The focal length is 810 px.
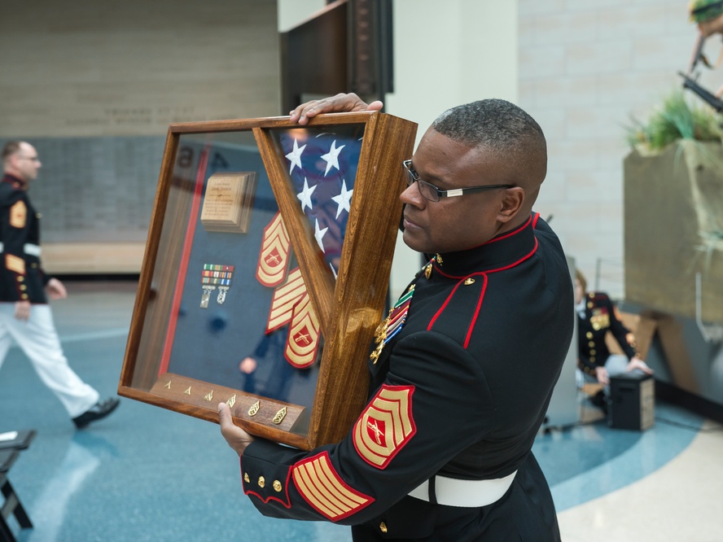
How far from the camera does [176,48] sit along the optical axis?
12.8 m

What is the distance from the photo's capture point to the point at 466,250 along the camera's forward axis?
1.31 meters

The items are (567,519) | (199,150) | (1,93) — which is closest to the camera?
(199,150)

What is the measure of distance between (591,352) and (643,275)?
99cm

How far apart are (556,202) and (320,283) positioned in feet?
24.5

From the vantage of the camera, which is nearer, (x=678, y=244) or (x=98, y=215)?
(x=678, y=244)

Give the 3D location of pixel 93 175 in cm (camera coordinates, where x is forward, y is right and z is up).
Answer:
(1298, -432, 154)

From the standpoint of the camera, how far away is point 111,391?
18.9ft

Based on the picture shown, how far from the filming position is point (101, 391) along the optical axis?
576 centimetres

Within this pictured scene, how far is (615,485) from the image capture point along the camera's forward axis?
3.89 meters

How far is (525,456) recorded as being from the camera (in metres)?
1.46

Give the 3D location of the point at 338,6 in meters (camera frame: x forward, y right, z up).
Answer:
(3.58, -0.10, 1.17)

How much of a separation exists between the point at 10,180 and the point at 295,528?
2.65 meters

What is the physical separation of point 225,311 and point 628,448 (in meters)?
3.47

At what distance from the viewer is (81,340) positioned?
25.3 feet

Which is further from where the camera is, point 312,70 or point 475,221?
point 312,70

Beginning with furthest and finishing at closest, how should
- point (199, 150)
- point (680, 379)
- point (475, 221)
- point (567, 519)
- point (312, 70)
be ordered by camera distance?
1. point (680, 379)
2. point (312, 70)
3. point (567, 519)
4. point (199, 150)
5. point (475, 221)

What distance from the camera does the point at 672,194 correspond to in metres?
5.39

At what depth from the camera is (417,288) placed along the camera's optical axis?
141 centimetres

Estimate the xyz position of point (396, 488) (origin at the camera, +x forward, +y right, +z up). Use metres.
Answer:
(1.23, 0.05, -0.33)

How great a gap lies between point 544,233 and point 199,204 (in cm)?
71

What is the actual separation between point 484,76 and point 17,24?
33.4 feet

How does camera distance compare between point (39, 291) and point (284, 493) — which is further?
point (39, 291)
